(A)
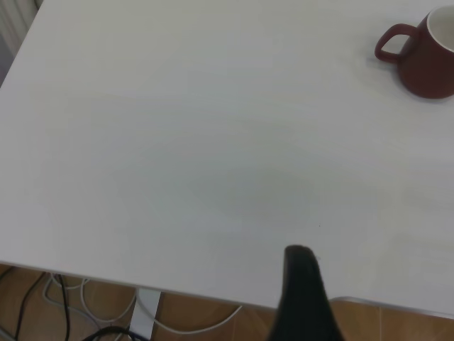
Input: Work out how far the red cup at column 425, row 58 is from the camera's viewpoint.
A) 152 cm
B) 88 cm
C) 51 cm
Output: C) 51 cm
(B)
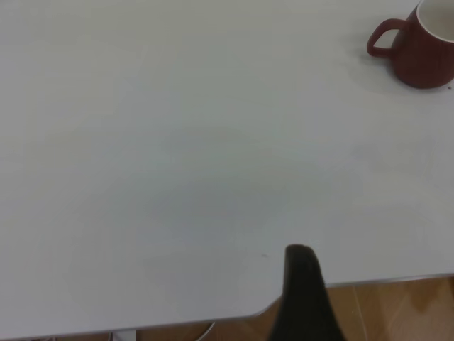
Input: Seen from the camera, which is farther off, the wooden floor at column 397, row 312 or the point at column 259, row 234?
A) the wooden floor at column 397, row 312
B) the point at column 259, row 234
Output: A) the wooden floor at column 397, row 312
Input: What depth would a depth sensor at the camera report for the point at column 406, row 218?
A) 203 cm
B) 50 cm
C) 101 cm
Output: B) 50 cm
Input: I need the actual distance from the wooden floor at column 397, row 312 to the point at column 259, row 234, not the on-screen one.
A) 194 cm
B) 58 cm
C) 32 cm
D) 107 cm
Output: D) 107 cm
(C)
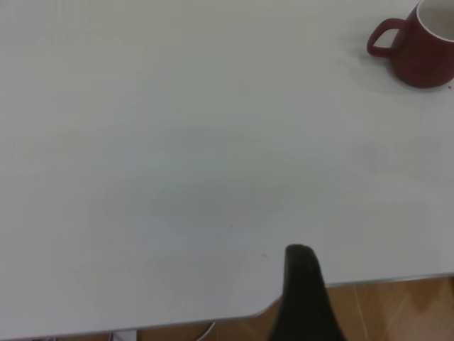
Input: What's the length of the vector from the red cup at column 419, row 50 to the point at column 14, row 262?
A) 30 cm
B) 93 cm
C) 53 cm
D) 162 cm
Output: C) 53 cm
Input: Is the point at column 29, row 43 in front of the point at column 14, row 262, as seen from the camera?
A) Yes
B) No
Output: B) No
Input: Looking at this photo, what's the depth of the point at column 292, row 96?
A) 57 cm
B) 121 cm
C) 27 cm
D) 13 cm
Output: A) 57 cm
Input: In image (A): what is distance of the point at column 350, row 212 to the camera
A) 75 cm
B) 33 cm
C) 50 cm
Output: C) 50 cm
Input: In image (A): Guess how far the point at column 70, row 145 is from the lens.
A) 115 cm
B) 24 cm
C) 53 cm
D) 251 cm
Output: C) 53 cm
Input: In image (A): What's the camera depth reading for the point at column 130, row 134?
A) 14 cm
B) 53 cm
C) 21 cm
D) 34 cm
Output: B) 53 cm
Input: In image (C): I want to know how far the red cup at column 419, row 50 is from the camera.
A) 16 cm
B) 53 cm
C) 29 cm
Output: B) 53 cm
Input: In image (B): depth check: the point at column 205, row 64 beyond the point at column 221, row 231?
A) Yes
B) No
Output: A) Yes
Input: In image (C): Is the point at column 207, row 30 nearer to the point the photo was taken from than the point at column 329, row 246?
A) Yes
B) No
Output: B) No
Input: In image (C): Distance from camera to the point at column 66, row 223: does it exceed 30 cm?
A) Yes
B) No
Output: A) Yes
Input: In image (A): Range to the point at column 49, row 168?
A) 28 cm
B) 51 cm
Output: B) 51 cm
